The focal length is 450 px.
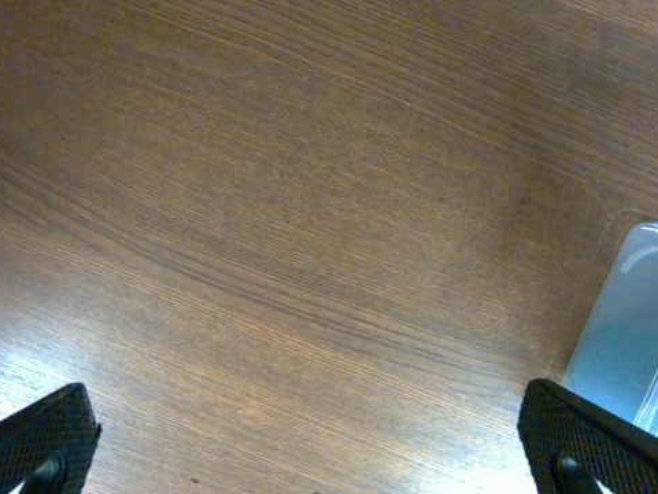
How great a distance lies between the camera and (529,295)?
31.7 centimetres

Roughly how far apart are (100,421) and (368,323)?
0.213 meters

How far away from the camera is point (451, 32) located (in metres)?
0.305

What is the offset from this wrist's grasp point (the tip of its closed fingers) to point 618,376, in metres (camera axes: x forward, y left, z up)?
(0.156, -0.165, -0.038)

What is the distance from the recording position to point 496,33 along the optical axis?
30.5 cm

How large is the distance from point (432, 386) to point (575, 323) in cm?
10.9

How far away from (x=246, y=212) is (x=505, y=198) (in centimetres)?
18.1

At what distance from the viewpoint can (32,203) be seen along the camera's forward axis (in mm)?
314

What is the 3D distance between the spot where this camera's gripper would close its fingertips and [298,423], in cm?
24.9

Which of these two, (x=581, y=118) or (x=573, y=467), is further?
(x=581, y=118)

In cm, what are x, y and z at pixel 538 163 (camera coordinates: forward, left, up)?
(31.1, -14.4, 5.7)

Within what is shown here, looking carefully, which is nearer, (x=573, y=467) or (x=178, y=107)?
(x=573, y=467)

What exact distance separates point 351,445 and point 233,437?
87mm

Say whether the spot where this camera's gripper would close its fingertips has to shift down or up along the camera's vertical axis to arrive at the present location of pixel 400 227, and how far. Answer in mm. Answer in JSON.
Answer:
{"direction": "up", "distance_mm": 48}

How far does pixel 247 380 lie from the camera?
322 millimetres

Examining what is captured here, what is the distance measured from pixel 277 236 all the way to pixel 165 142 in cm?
10.4

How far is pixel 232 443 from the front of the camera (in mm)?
325

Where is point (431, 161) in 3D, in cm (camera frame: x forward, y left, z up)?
(31.1, -7.0, 5.9)

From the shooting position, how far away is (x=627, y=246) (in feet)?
1.015

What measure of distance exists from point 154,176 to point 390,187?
16.7 cm

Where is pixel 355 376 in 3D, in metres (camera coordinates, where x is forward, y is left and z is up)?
(0.322, -0.019, -0.093)

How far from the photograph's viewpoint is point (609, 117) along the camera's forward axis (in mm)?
309

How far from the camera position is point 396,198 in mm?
313

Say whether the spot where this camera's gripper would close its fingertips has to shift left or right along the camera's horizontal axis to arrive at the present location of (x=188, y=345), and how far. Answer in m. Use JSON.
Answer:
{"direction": "left", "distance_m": 0.098}
